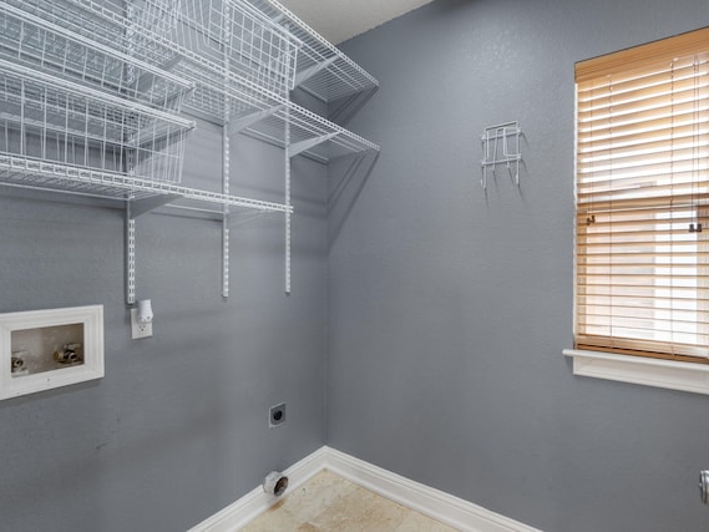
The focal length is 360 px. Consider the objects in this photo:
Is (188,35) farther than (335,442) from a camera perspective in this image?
No

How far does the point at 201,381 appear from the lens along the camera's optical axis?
1562 mm

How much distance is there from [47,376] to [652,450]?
2066mm

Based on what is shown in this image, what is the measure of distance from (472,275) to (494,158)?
0.54m

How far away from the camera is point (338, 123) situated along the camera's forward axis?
213 cm

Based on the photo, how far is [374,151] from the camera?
1.98 meters

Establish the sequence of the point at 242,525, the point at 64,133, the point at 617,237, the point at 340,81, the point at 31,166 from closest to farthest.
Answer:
the point at 31,166, the point at 64,133, the point at 617,237, the point at 242,525, the point at 340,81

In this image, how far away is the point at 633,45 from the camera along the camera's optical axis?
1301mm

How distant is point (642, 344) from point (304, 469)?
5.73 ft

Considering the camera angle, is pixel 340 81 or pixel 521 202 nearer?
pixel 521 202

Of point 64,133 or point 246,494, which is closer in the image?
point 64,133

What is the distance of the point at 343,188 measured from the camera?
83.6 inches

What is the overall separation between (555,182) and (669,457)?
1.09 meters

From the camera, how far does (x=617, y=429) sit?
1333mm

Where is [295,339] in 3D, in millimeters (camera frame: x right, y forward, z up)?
(-325, 2008, -411)

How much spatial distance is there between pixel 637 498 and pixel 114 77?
242 centimetres

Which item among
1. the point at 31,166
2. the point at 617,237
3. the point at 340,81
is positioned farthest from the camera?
the point at 340,81

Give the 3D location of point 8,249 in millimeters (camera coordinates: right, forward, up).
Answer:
(-1001, 1059, 47)

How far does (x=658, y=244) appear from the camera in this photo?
127cm

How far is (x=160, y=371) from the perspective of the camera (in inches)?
56.1

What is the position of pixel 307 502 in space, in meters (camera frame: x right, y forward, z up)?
(-0.24, 1.86, -1.22)

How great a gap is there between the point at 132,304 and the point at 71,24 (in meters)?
0.88

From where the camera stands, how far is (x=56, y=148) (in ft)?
3.81
